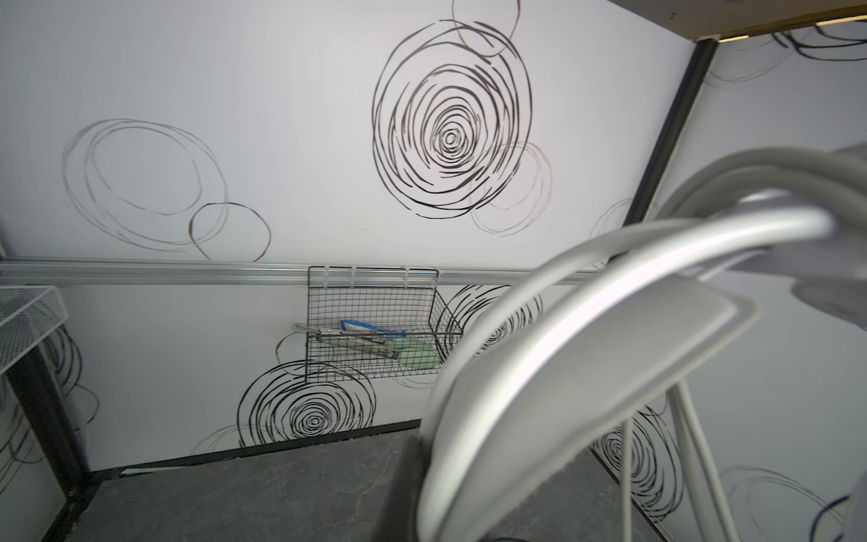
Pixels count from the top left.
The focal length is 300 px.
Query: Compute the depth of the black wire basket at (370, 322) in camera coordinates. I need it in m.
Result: Approx. 0.651 m.
